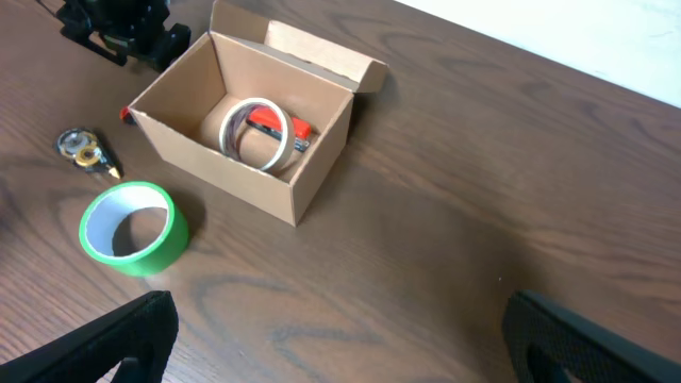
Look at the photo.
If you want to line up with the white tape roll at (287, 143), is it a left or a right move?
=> Left.
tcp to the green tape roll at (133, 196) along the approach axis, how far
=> ~262 mm.
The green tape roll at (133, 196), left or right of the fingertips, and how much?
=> 223 mm left.
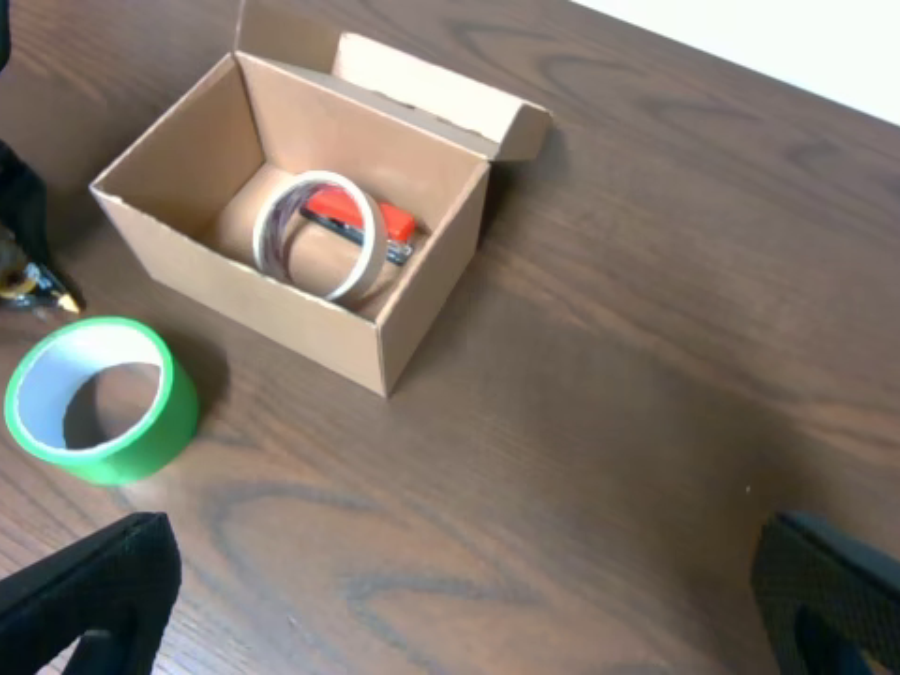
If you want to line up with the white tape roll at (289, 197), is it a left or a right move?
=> Left.
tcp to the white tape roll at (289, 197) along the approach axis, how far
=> ~349 mm.
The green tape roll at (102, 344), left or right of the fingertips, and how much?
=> 222 mm left.
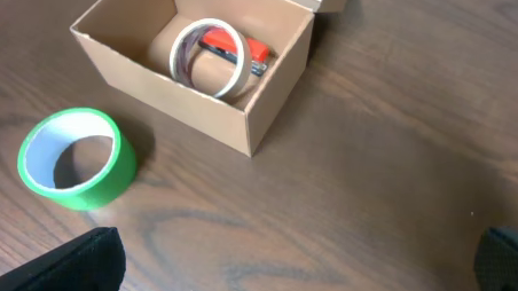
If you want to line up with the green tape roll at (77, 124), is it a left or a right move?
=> Left.
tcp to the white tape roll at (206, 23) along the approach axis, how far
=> ~337 mm.
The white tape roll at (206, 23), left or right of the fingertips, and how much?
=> 100 mm left.
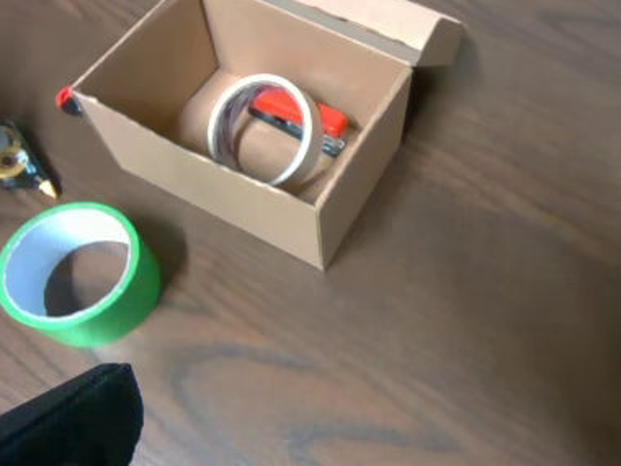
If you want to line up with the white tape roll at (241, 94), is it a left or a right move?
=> Left.
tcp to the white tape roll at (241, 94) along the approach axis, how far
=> ~344 mm.
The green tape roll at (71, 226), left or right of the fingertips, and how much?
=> 226 mm left.
